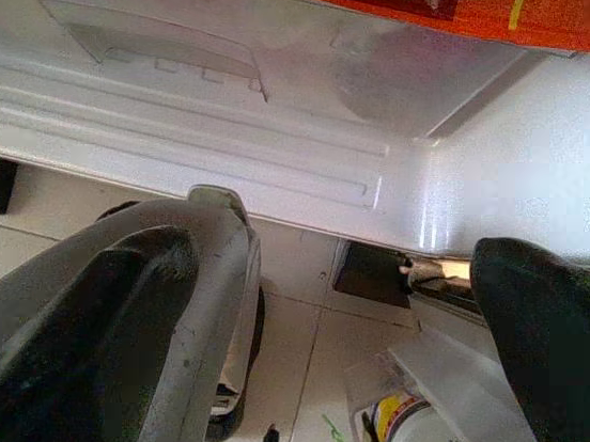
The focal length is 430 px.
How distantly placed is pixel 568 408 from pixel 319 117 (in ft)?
1.176

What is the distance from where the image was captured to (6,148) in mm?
450

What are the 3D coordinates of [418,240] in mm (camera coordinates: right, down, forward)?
(119, 19, 412)

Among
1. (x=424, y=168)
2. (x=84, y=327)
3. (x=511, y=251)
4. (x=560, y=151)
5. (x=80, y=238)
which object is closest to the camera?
(x=84, y=327)

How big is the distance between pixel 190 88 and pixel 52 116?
144mm

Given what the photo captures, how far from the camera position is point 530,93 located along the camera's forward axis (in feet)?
0.809

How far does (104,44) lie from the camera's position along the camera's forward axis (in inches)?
16.34

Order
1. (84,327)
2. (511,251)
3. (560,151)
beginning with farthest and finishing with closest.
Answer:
(560,151), (511,251), (84,327)

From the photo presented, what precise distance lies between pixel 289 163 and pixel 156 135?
0.132 metres

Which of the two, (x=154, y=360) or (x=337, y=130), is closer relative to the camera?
(x=154, y=360)

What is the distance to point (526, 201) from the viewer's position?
25.3cm

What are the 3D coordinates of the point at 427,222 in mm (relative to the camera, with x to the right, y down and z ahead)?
(124, 2, 402)

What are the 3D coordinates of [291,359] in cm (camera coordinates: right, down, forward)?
(-0.5, 19.9, 62.7)

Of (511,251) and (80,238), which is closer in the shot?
(511,251)

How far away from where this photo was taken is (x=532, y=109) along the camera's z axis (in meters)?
0.244

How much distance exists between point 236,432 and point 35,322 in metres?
0.647

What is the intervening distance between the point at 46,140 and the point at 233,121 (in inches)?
7.63

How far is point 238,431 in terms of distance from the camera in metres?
0.638

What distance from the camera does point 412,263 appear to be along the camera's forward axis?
1.659 ft

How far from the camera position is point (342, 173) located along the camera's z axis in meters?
0.407

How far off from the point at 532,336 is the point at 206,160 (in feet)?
1.225

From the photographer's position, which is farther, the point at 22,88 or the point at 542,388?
the point at 22,88

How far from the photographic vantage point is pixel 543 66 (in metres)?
0.228
